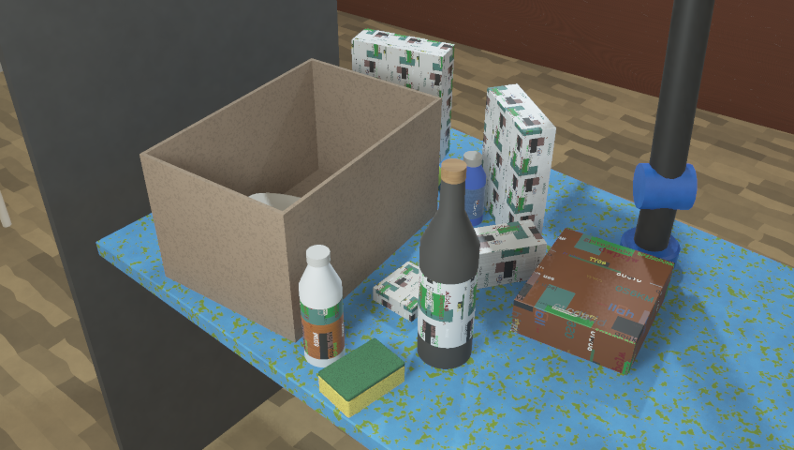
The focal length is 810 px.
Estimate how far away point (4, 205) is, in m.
2.643
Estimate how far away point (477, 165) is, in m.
1.301
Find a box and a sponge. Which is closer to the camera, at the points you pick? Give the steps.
Box: pixel (508, 252), depth: about 120.3 cm
Sponge: pixel (361, 377), depth: about 103.5 cm
Depths: 103.5 < 120.3
Closer: sponge
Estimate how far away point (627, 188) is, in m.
2.880
